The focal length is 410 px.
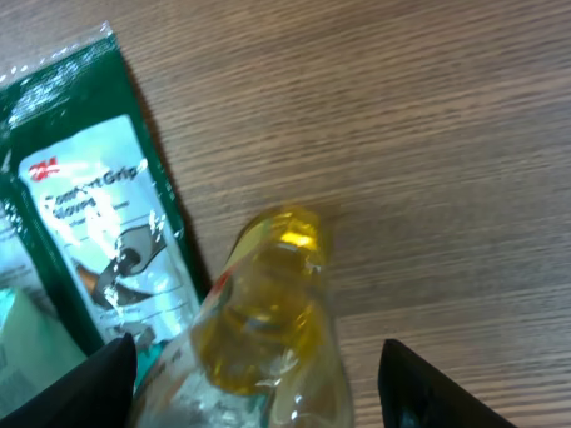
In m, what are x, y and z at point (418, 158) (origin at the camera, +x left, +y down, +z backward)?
(-0.060, -0.025, -0.189)

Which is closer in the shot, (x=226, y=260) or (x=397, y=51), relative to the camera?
(x=397, y=51)

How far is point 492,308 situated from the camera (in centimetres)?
20.1

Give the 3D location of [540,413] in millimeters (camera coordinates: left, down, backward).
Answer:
(-126, 99, -211)

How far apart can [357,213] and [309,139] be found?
0.136ft

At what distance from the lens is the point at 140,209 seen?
0.622 feet

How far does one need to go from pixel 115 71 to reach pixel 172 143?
0.138ft

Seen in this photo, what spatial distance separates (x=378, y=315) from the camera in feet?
0.67

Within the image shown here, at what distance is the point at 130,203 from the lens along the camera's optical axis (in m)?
0.19

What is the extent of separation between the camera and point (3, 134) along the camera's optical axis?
7.53 inches

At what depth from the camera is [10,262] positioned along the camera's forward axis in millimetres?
200

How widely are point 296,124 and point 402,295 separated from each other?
97 mm

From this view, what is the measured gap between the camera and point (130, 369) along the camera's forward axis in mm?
91

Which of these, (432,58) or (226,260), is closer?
(432,58)

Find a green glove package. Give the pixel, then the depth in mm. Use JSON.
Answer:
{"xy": [80, 217], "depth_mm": 189}

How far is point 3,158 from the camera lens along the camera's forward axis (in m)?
0.19

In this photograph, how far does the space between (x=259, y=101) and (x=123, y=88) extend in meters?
0.07
